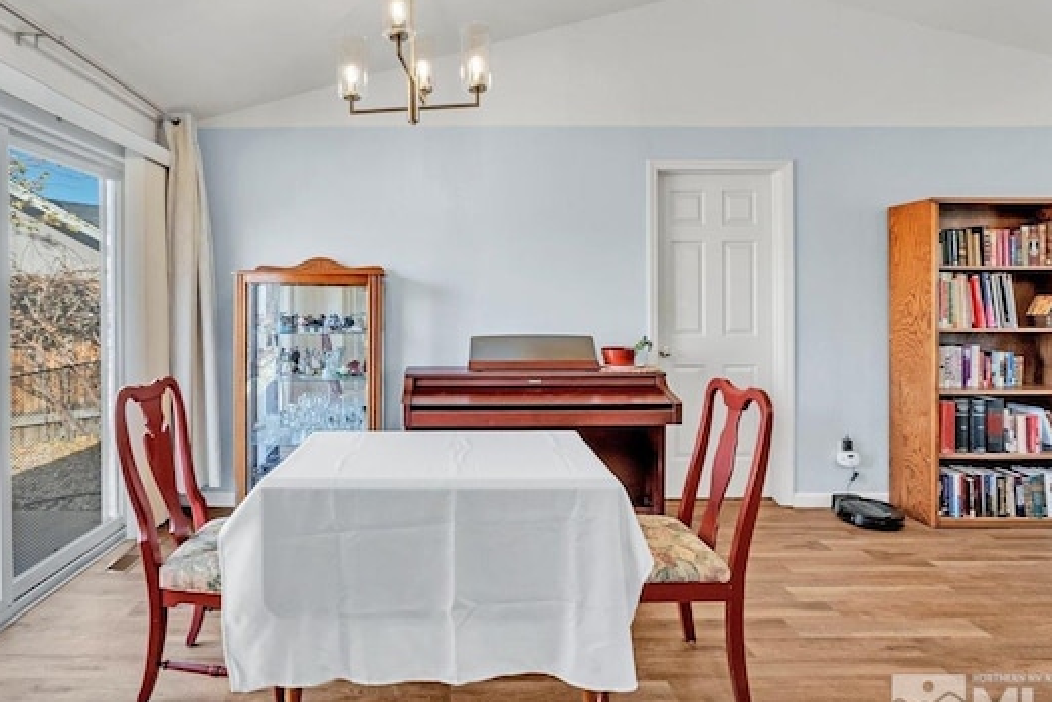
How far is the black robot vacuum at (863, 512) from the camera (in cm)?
340.8
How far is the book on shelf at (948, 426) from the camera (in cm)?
342.0
